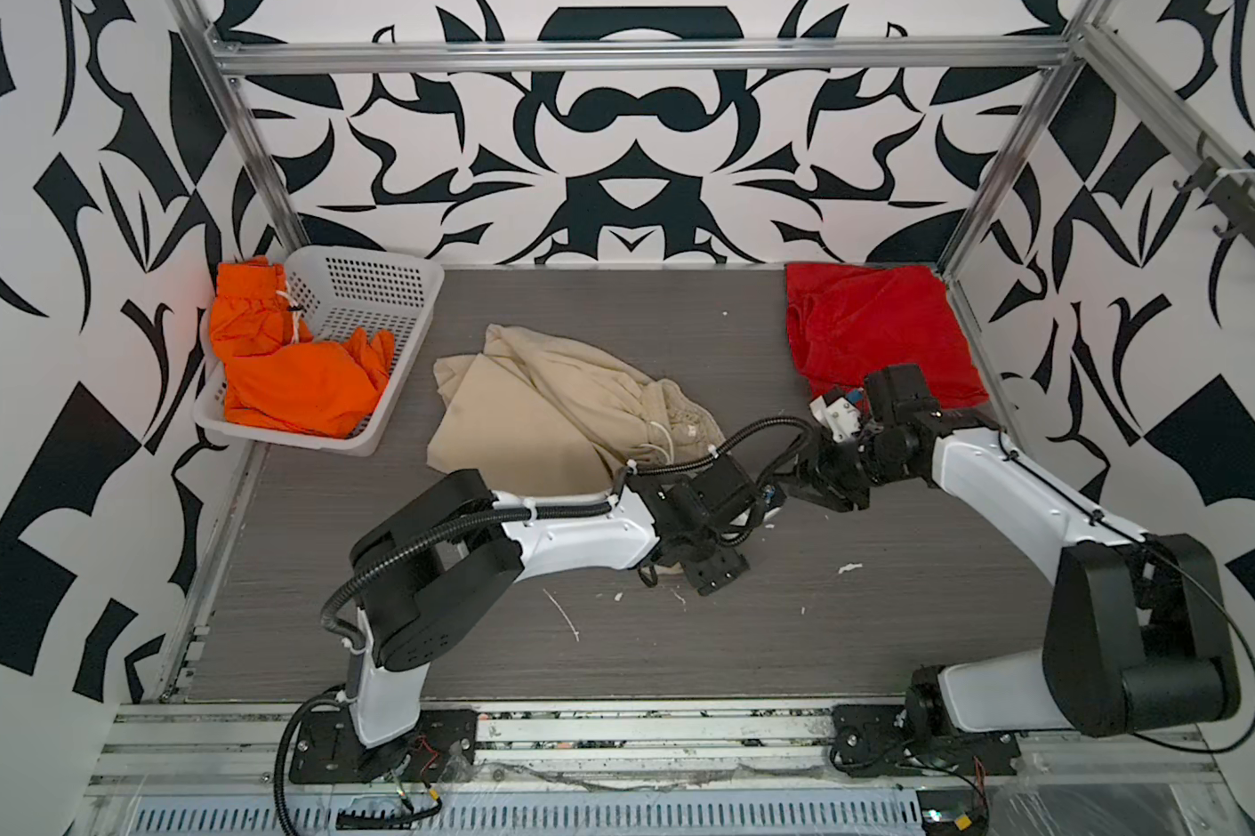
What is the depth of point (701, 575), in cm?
78.4
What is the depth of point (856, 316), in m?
1.116
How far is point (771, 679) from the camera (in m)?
0.803
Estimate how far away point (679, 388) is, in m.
1.012
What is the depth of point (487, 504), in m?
0.512
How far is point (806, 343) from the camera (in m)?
1.084
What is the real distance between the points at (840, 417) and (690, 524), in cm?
28.4
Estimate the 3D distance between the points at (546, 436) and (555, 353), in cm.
13.2
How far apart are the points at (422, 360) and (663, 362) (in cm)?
39.1
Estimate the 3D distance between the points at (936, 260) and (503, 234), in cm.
82.6
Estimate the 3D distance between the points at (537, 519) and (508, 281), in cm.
81.5
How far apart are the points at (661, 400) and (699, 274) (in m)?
0.355
